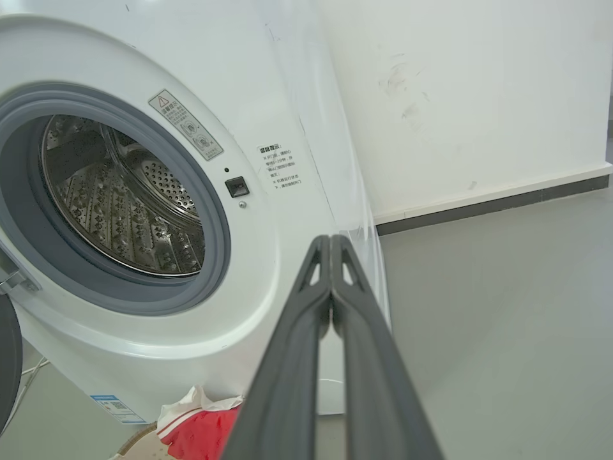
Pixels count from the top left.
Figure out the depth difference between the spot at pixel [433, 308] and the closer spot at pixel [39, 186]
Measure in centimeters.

23.0 centimeters

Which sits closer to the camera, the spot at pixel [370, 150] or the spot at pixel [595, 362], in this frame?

The spot at pixel [595, 362]

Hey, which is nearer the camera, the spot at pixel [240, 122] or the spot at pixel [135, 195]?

The spot at pixel [240, 122]

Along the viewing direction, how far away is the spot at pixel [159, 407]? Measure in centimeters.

64.3 centimeters

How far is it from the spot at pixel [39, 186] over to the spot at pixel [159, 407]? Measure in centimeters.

46.0 centimeters

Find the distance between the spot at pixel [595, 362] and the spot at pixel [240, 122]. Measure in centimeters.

68.1 centimeters

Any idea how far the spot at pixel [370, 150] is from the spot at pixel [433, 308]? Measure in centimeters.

47.4 centimeters

